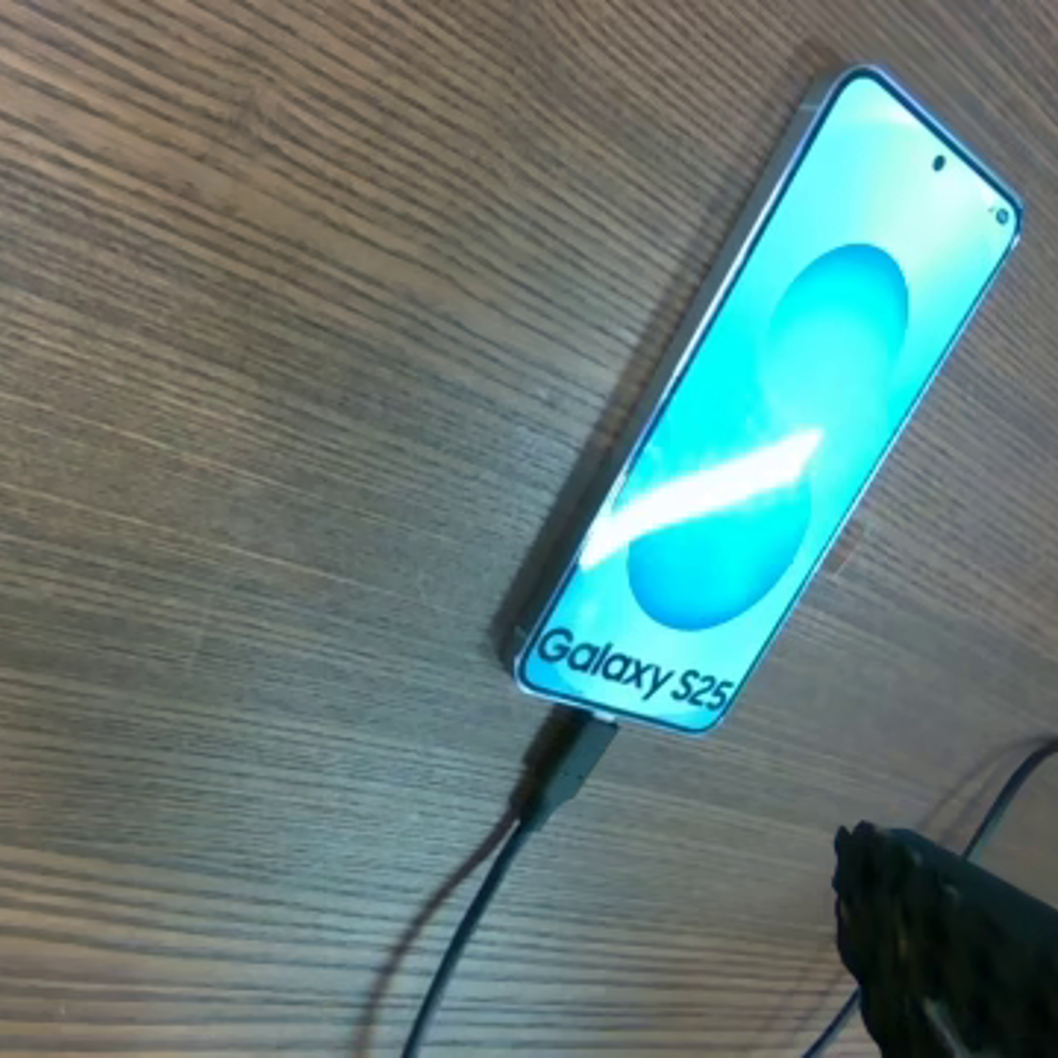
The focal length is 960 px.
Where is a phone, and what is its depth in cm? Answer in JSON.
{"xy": [871, 245], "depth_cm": 20.2}
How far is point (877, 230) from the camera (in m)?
0.200
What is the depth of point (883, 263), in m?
0.204
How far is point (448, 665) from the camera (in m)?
0.214
